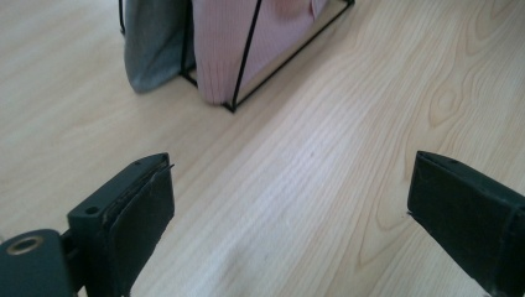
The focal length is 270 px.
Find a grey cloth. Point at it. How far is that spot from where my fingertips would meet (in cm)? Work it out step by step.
Where the fingertips would meet: pixel (285, 166), depth: about 11.4 cm
Grey cloth: pixel (154, 16), depth: about 19.3 cm
Forward = object depth - fingertip depth = 19.3 - 11.4 = 7.9 cm
Right of the fingertips: about -8.8 cm
Down from the fingertips: about -10.3 cm
Straight-line distance = sqrt(forward^2 + right^2 + down^2) = sqrt(7.9^2 + (-8.8)^2 + (-10.3)^2) = 15.7 cm
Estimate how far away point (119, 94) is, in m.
0.236
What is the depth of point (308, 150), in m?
0.205
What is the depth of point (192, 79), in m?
0.240
